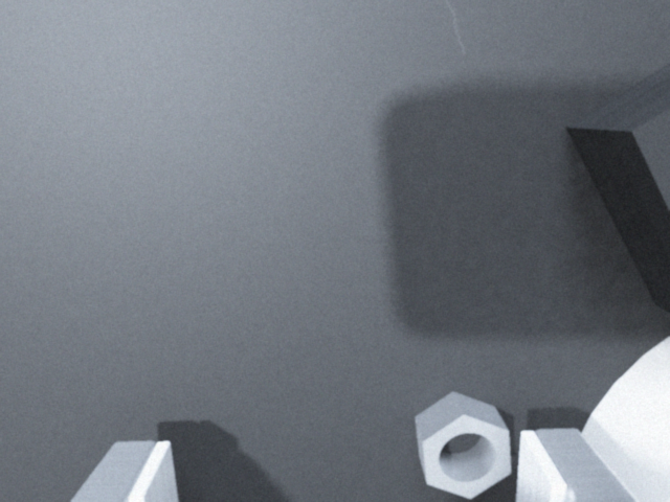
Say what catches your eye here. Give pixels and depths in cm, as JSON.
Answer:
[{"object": "nut", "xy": [470, 462], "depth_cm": 10.3}]

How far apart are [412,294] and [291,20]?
0.052 meters

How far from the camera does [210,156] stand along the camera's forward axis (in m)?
0.090

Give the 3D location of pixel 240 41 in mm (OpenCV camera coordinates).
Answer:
(-16, -35, 85)

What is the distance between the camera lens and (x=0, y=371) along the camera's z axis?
10.0 centimetres

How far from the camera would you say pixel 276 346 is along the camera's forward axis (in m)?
0.100

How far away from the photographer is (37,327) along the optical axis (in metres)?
0.098

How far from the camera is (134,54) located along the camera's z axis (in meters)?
0.085

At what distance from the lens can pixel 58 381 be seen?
0.101 metres

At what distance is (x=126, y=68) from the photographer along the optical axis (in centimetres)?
8.6

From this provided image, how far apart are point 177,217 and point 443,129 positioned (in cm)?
4.9

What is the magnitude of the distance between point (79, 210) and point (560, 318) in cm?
9.1

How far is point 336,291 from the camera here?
0.318 feet

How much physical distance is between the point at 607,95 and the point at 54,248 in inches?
3.98

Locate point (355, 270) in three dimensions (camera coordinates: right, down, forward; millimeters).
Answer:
(4, 4, 96)
